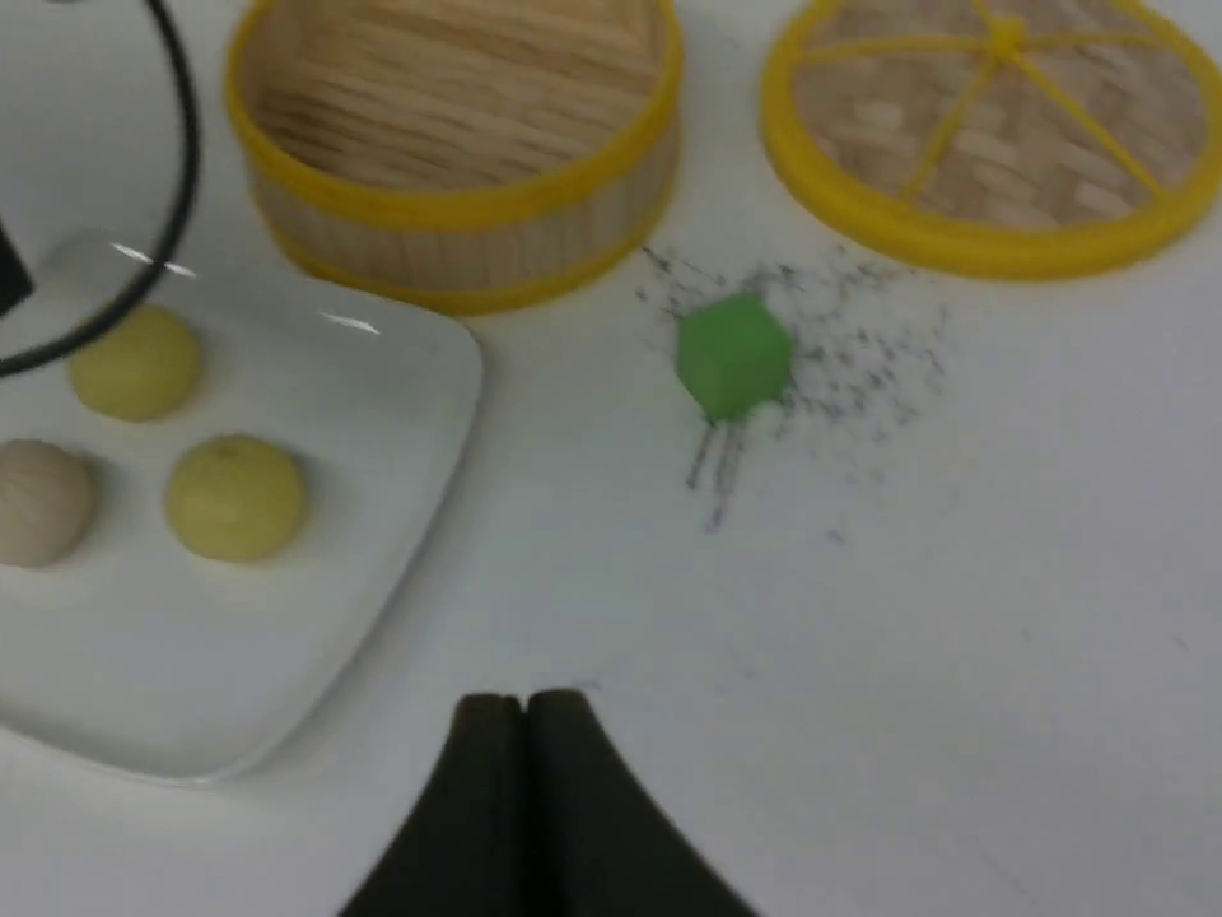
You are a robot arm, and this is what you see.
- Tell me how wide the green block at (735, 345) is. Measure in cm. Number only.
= 4.7
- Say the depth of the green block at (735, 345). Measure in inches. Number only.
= 18.3
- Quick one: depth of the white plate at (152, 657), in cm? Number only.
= 44.5
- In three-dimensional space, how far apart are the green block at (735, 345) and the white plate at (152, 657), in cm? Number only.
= 26.0
